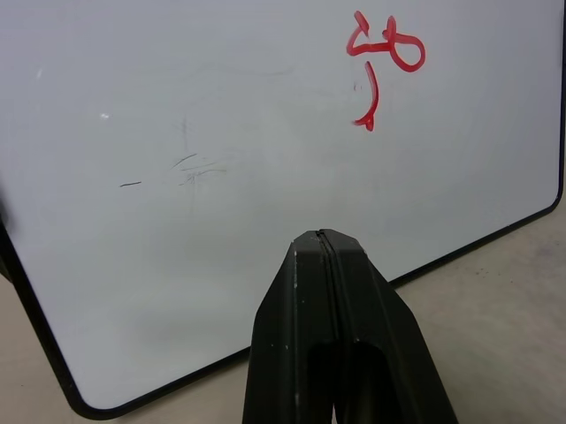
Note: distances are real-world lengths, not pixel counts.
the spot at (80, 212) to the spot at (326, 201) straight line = 10.4cm
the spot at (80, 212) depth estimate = 12.5cm
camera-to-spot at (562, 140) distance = 25.4cm
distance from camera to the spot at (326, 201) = 16.9cm
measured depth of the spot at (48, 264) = 12.4cm
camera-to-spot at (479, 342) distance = 16.4cm
